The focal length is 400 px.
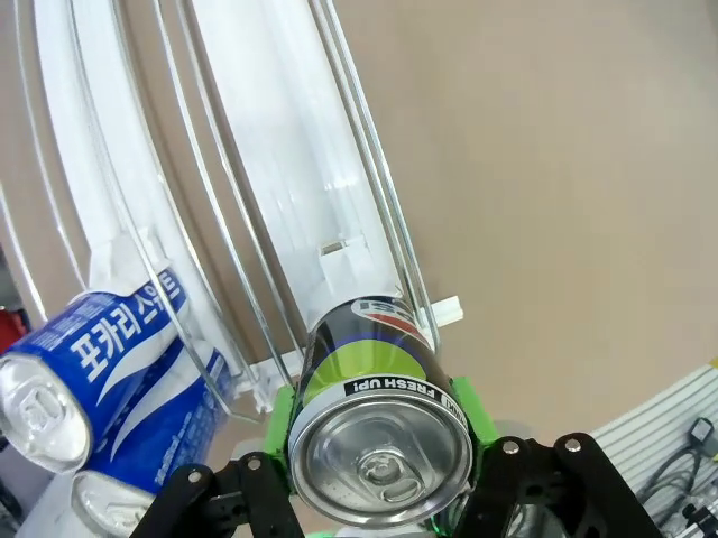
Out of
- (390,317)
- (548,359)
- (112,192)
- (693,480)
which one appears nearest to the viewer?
(390,317)

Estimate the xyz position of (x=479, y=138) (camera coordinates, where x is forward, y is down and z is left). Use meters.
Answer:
(0.234, -0.094, -0.070)

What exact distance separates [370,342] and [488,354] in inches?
6.69

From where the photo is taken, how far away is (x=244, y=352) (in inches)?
10.05

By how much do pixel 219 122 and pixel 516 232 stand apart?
19.9cm

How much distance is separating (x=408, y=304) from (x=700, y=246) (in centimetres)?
27.9

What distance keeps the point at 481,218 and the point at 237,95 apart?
167 millimetres

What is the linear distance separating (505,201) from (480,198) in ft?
0.06

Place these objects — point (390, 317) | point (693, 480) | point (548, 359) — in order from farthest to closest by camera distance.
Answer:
point (693, 480) → point (548, 359) → point (390, 317)

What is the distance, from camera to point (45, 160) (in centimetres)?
20.2

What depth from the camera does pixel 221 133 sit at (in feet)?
0.71

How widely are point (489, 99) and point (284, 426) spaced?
0.22m

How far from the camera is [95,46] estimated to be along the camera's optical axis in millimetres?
183

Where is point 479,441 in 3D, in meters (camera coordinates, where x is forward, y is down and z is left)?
(0.108, 0.044, -0.032)

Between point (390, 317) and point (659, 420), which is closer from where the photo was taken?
point (390, 317)

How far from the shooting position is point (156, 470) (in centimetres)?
13.4

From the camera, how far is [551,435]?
0.31m

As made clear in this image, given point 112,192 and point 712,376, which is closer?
point 112,192

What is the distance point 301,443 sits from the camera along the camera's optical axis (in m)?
0.11

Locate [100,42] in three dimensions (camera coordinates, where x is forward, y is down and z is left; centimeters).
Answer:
(18.3, -15.8, 17.0)

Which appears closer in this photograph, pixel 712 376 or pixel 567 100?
pixel 567 100

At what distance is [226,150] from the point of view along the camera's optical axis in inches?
8.60

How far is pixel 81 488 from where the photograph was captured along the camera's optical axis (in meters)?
0.12
